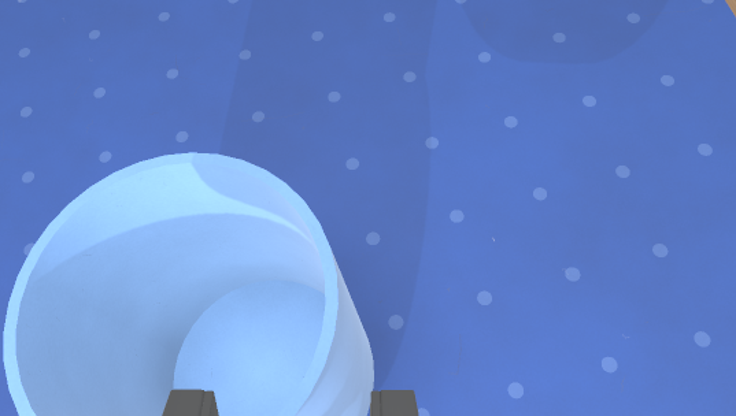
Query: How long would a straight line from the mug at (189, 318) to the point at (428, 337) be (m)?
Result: approx 0.094 metres
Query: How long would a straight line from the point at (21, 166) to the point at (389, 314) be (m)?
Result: approx 0.186 metres
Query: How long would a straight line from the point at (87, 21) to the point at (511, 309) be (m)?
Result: approx 0.255 metres
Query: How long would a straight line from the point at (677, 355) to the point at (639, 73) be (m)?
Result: approx 0.126 metres
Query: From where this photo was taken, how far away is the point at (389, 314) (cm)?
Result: Maybe 26.7 centimetres.
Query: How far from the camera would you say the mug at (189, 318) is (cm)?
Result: That's 26.2 centimetres.
